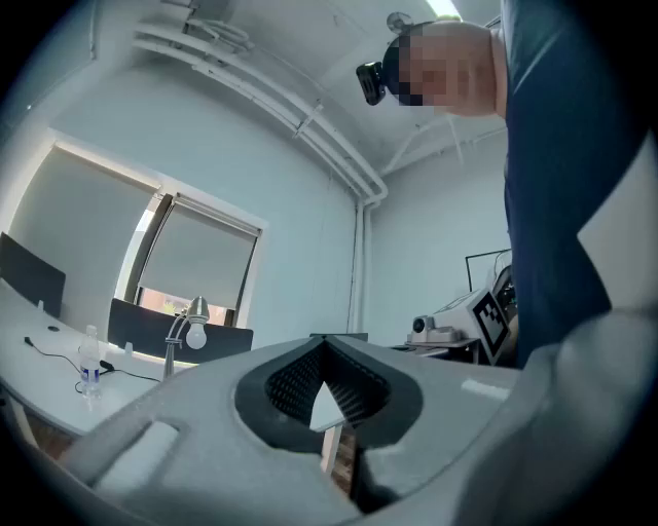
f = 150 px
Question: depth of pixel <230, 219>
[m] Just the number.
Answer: 1.09

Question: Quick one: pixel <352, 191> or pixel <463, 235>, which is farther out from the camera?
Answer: pixel <352, 191>

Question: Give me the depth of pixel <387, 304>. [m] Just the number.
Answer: 1.65

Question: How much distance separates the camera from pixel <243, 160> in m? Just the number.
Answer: 1.04

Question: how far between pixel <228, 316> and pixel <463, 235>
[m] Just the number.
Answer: 2.33

